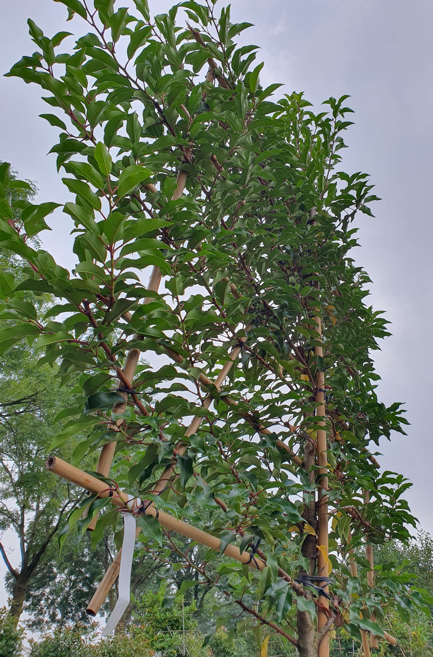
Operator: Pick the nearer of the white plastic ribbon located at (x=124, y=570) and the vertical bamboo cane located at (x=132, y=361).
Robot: The white plastic ribbon.
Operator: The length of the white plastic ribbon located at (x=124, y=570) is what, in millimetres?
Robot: 222 mm.
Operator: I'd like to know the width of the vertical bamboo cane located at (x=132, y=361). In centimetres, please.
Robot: 2.1 cm.
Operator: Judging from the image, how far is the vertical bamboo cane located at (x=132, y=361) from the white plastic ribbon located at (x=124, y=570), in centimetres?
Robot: 38.1 cm.
